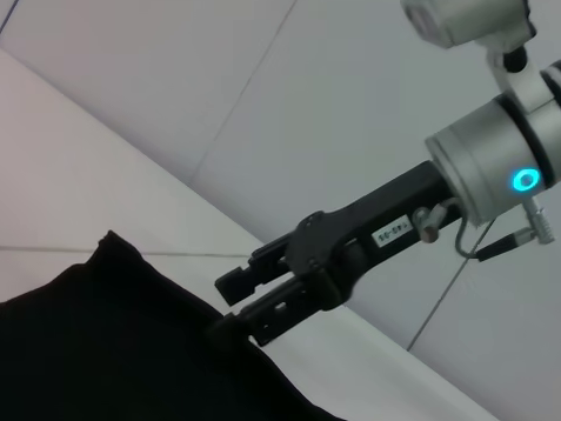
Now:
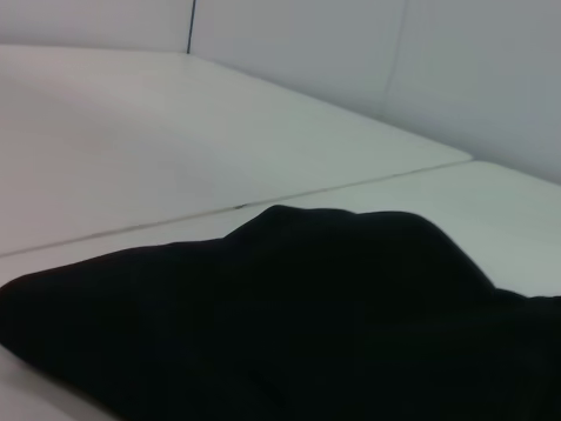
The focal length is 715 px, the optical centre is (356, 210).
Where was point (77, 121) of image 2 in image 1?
out of view
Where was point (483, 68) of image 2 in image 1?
[304, 164]
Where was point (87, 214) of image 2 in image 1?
out of view
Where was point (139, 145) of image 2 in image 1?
out of view
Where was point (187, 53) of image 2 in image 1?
out of view
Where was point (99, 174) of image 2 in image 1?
out of view
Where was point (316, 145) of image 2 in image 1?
[96, 190]
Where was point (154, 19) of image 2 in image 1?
out of view
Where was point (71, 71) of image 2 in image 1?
out of view
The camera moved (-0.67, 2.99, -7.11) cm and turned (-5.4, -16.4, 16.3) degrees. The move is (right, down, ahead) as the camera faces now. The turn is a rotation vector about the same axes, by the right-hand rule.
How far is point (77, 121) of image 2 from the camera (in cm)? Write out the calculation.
Same point in image 1: out of view, so can't triangulate
Estimated depth ≈ 69.8 cm
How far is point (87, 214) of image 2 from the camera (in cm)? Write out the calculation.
Same point in image 1: out of view, so can't triangulate
Estimated depth ≈ 49.3 cm
